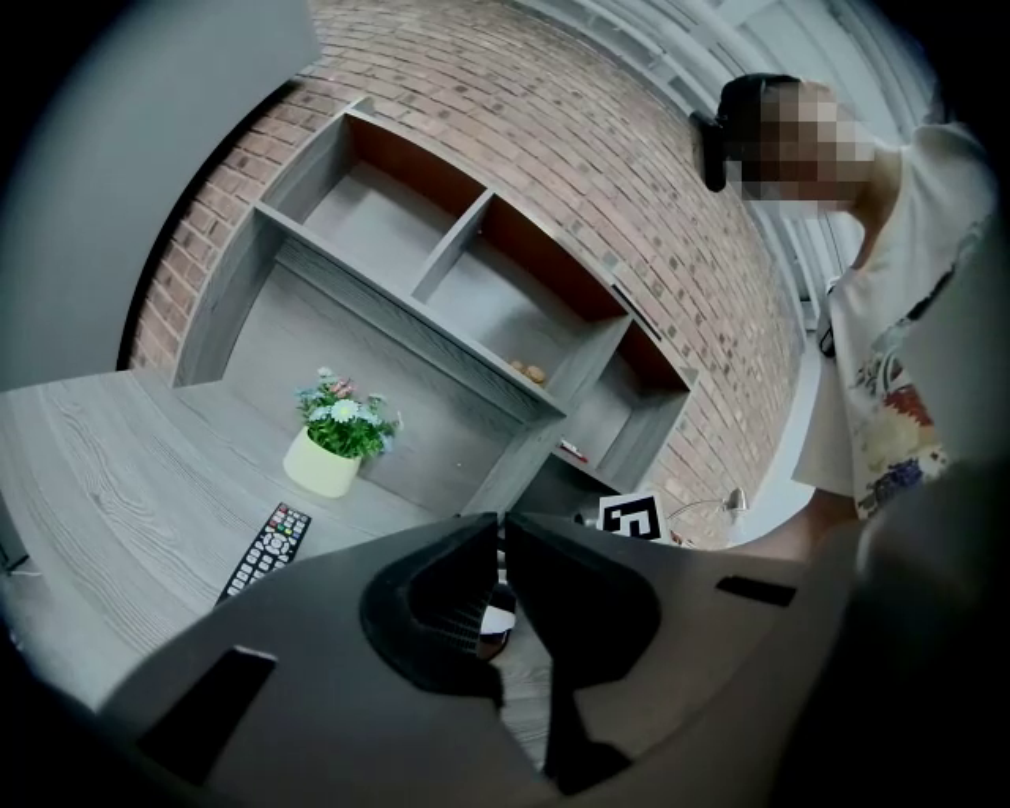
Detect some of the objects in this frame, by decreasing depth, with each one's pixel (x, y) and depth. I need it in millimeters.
1. gray wooden shelf: [516, 373], 346 mm
2. potted flower plant: [340, 430], 324 mm

